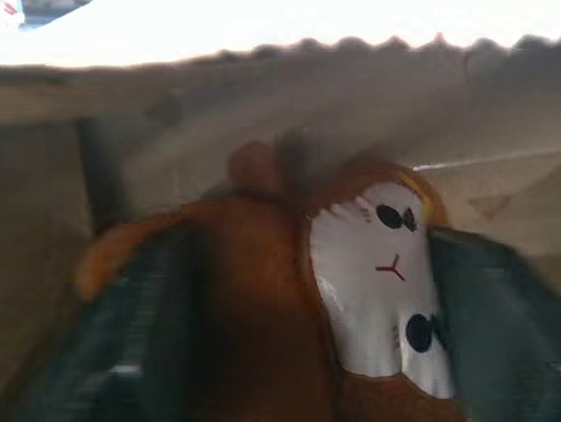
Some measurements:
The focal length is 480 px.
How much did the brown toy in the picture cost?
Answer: The price of the toy cannot be determined from the photo.
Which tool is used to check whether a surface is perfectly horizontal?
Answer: A spirit level
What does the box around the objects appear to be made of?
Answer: The box appears to be made of brown cardboard.
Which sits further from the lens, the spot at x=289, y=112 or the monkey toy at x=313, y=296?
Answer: The spot at x=289, y=112
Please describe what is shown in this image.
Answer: The image is a slightly blurred close view of a brown toy with a white face, black eyes and a small red mark, lying inside a box between two dark gripper fingers.
